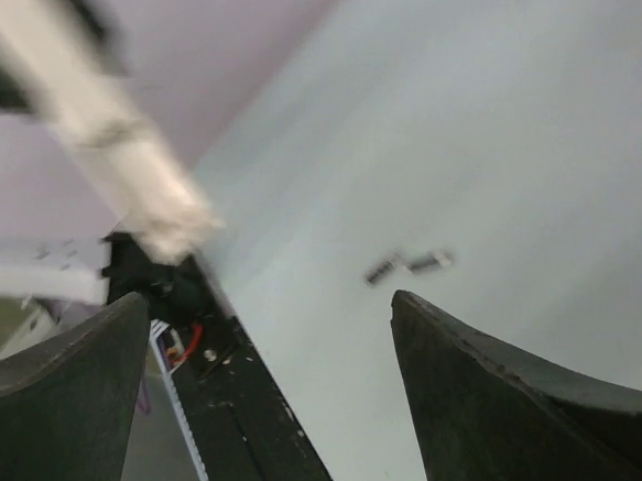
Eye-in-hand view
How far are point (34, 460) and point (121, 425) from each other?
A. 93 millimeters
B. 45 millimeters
B. 45 millimeters
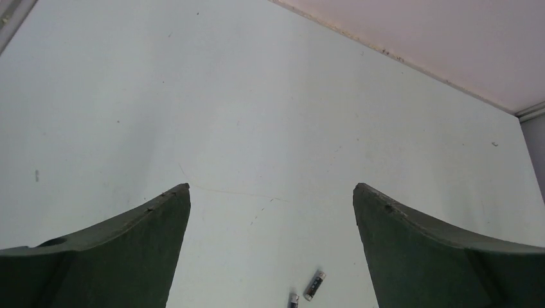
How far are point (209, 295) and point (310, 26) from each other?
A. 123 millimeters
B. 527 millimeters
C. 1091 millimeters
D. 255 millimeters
B. 527 millimeters
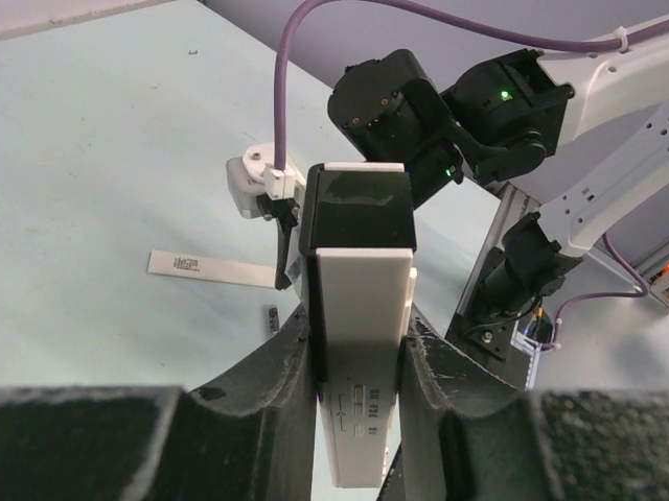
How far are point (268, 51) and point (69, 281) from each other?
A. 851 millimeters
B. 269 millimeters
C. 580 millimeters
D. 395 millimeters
C. 580 millimeters
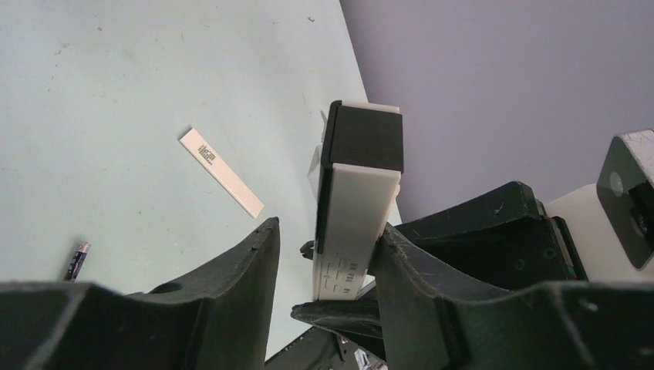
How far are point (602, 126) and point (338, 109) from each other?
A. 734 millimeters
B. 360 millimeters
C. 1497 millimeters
A. 734 millimeters
